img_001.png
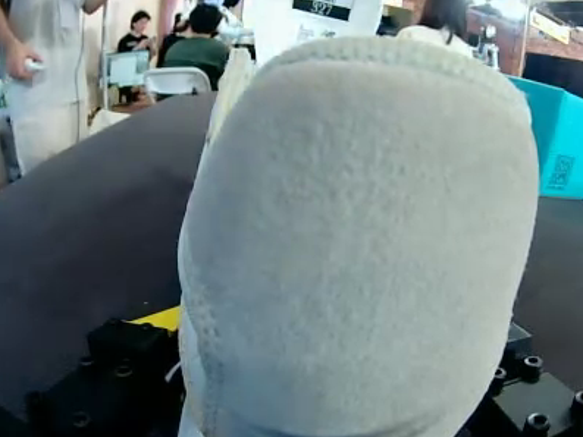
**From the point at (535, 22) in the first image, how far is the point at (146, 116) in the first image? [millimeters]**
6458 millimetres

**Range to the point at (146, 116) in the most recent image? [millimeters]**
525 millimetres

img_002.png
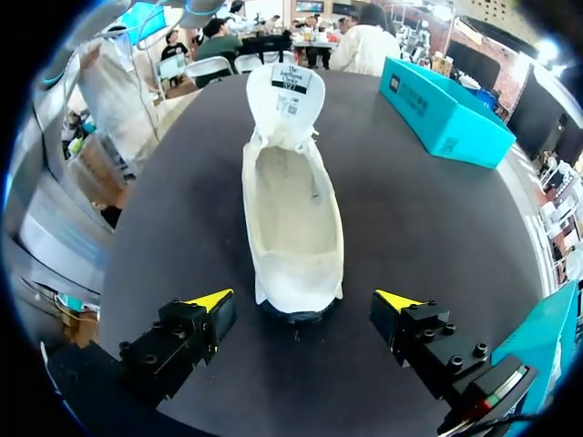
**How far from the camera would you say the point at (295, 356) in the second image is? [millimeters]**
166 millimetres

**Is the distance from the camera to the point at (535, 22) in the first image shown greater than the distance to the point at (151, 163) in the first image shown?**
Yes

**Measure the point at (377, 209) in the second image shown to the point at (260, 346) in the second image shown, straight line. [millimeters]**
230 millimetres

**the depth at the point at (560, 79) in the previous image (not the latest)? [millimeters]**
3250 millimetres

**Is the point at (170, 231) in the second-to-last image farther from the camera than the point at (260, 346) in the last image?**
Yes

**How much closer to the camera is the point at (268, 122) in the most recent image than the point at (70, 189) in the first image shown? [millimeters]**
90 millimetres

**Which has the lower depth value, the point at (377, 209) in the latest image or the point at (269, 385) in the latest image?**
The point at (269, 385) in the latest image

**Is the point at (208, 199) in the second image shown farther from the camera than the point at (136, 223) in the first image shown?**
Yes

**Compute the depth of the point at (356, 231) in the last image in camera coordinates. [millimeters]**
240 millimetres

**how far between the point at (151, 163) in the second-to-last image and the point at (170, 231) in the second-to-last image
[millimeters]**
148 millimetres

